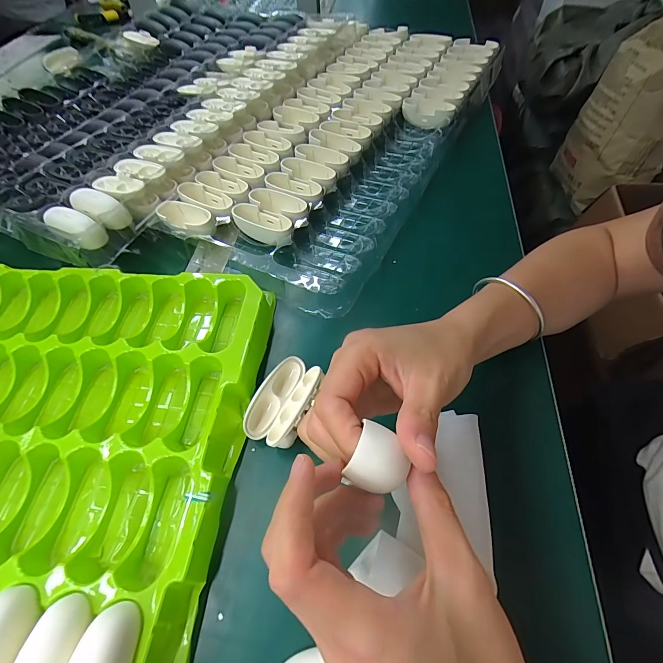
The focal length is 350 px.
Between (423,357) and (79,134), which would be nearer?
(423,357)

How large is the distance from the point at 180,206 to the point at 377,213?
0.21 meters

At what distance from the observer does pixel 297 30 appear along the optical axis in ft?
1.85

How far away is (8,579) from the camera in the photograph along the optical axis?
0.656ft

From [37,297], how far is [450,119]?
50.7cm

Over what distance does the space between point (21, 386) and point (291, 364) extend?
22.9 centimetres

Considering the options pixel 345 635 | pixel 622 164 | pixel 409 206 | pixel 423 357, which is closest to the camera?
pixel 345 635

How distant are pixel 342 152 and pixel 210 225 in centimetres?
17.9

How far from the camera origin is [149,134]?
43.1 centimetres

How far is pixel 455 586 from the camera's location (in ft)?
0.43

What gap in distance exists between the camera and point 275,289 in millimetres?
333

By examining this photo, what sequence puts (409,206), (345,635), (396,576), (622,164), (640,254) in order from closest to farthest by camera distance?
1. (345,635)
2. (396,576)
3. (640,254)
4. (409,206)
5. (622,164)

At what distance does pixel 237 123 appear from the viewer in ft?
1.48

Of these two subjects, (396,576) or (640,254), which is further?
(640,254)

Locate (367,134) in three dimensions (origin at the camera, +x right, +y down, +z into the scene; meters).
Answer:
(0.044, -0.243, 0.433)

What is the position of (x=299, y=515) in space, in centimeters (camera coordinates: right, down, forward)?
(-1.1, 6.3, 12.2)

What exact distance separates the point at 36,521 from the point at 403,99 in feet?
1.90

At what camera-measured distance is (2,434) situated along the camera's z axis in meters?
0.25

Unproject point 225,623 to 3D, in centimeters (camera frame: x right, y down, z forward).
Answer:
(-6.2, 16.9, 20.5)

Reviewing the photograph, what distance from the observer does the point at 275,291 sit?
1.095ft

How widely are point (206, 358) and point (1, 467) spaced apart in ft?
0.53

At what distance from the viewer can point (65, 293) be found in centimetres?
33.4

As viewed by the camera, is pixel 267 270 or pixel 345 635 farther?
pixel 267 270
